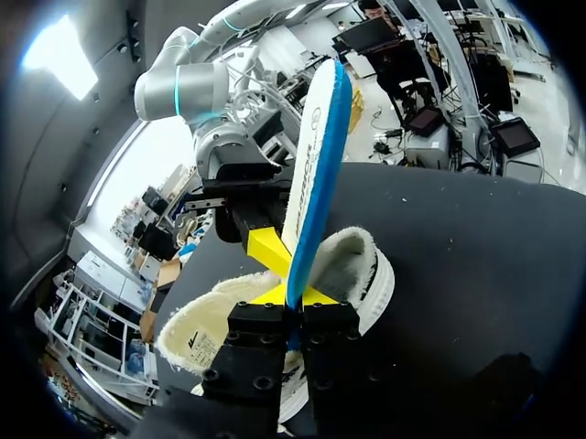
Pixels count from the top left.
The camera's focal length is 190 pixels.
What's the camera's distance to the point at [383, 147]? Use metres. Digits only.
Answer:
1.417
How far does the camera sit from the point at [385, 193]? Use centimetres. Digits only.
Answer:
21.9
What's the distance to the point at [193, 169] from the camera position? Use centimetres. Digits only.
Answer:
389.1
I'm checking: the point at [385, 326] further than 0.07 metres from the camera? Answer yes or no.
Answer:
yes
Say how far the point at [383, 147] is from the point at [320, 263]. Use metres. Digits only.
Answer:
1.543
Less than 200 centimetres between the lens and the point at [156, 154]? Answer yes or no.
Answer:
no
